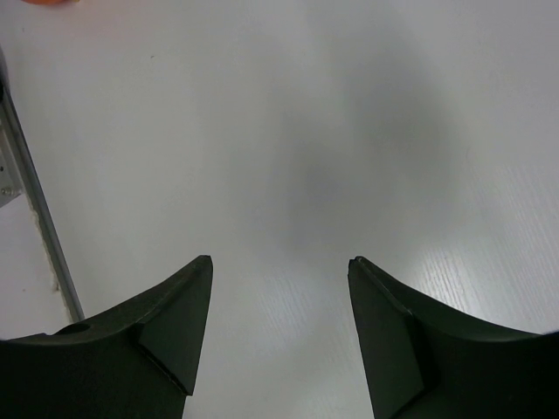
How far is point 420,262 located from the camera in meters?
0.28

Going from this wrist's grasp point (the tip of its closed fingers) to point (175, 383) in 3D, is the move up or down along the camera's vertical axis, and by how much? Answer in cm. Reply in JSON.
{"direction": "down", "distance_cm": 2.8}

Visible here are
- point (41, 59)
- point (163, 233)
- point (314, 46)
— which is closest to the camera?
point (314, 46)

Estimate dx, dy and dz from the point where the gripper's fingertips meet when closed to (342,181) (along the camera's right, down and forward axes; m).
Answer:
(0.052, -0.050, 0.147)

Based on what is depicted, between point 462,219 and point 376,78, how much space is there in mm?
133

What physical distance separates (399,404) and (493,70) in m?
0.26

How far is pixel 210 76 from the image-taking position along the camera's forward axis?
1.084 ft

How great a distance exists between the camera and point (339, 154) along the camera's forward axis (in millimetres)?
296

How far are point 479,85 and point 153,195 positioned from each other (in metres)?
0.31

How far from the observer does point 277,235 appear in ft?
1.05

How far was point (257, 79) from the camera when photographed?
0.32 metres

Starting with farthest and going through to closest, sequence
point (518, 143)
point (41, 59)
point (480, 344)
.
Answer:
1. point (41, 59)
2. point (518, 143)
3. point (480, 344)

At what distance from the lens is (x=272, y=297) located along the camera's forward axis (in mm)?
325

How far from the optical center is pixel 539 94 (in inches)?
9.69

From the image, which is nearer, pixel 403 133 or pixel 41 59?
pixel 403 133

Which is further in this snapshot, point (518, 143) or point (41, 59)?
point (41, 59)

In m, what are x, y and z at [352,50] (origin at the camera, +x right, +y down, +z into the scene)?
(0.056, -0.137, 0.286)

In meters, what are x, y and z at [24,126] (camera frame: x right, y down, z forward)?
(-0.322, -0.108, 0.418)

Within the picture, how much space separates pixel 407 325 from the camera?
0.08m

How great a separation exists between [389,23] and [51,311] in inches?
18.98

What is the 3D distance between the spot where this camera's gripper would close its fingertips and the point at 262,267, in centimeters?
18.1

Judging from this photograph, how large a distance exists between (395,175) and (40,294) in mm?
438

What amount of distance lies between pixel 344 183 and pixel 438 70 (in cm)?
11.4

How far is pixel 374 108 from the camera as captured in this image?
28.4 centimetres

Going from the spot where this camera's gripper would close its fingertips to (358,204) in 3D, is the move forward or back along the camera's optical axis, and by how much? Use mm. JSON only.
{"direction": "forward", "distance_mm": 144}

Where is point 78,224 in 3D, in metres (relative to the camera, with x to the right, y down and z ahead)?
(-0.244, 0.013, 0.401)

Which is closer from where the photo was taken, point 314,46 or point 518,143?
point 518,143
